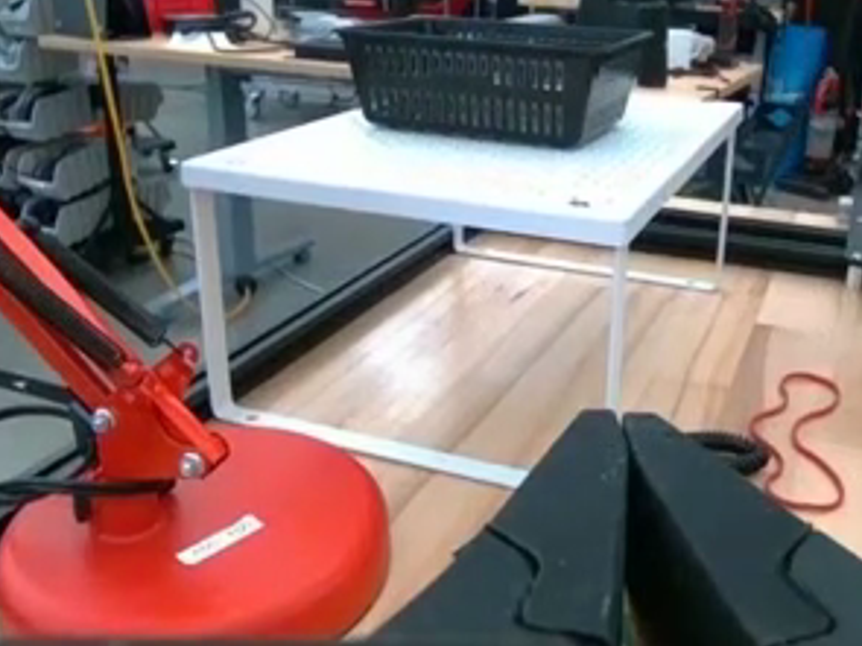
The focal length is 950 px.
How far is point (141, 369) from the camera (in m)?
0.33
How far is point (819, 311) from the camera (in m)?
0.67
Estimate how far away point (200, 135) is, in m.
3.35
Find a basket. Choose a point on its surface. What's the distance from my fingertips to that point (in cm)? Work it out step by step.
Where the fingertips would meet: at (624, 463), depth ~ 11.0 cm
Basket: at (524, 83), depth ~ 48.9 cm
Ahead = object depth - fingertip depth = 48.9 - 11.0 = 37.9 cm
Right of the fingertips ~ -1.7 cm
Down from the fingertips ~ -13.0 cm
Straight-line distance = sqrt(ahead**2 + right**2 + down**2) = sqrt(37.9**2 + (-1.7)**2 + (-13.0)**2) = 40.1 cm
